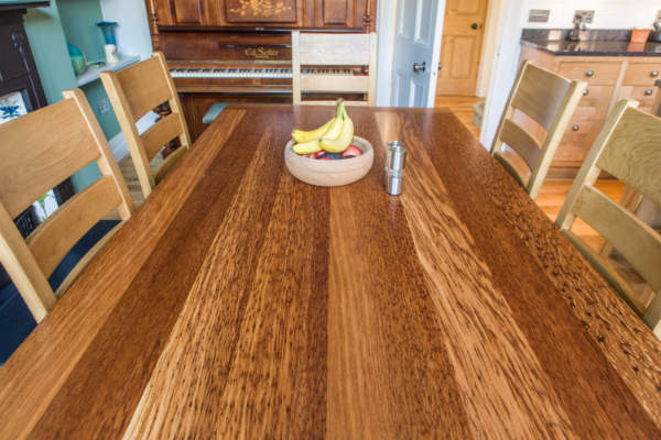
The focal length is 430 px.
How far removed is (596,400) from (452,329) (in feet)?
0.69

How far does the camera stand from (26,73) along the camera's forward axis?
2240 mm

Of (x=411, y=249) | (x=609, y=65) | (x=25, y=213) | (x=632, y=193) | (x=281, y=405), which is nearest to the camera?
(x=281, y=405)

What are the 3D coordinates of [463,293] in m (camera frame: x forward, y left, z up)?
(0.77, -0.24, -0.13)

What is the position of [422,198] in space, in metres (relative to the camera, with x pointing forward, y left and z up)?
(1.10, -0.24, 0.06)

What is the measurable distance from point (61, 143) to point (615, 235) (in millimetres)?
1241

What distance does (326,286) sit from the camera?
30.7 inches

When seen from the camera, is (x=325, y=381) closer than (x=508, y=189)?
Yes

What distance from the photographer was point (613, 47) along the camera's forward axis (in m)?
2.98

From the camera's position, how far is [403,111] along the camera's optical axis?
1852 mm

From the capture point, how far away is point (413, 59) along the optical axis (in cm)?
263

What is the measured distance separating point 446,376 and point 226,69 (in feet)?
8.88

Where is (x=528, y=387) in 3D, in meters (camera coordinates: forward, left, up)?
(0.59, -0.27, -0.23)

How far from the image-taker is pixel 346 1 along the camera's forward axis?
2.85 metres

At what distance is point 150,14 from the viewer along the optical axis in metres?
2.82

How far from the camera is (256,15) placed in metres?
2.88

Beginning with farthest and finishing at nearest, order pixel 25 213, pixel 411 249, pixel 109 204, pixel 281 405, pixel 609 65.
pixel 609 65 > pixel 25 213 > pixel 109 204 > pixel 411 249 > pixel 281 405

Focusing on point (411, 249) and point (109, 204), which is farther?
point (109, 204)

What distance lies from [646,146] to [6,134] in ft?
4.17

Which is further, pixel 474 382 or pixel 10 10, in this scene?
pixel 10 10

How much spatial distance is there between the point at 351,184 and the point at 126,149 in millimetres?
3040

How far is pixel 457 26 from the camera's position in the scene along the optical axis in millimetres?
5387

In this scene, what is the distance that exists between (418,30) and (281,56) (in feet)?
3.16
